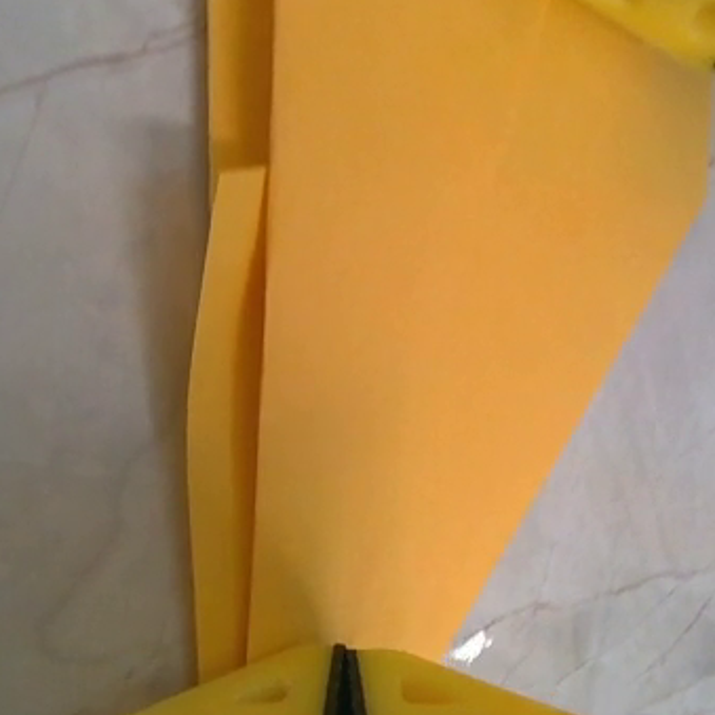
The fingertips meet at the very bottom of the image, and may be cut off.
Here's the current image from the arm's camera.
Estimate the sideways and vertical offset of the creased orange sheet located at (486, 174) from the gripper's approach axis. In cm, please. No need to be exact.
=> 2 right, 5 up
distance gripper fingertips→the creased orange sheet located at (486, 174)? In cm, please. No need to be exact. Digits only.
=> 6
